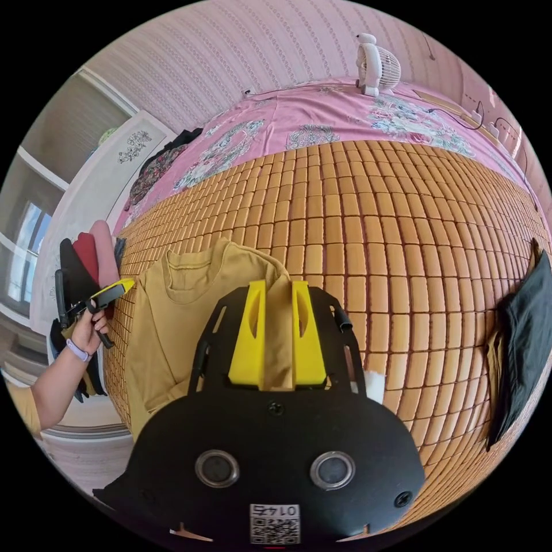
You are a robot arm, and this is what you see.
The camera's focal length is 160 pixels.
depth at the surface at (x=165, y=391) = 210 millimetres
range to the surface at (x=278, y=175) = 245 millimetres
measured distance the surface at (x=186, y=302) to the surface at (x=365, y=356) = 261 millimetres
deeper of the surface at (x=356, y=172) and the surface at (x=208, y=159) = the surface at (x=208, y=159)
the surface at (x=154, y=393) camera depth = 218 millimetres
real distance the surface at (x=208, y=159) to the surface at (x=154, y=393) = 648 millimetres
which farther the surface at (x=365, y=356) vs the surface at (x=186, y=302) = the surface at (x=186, y=302)
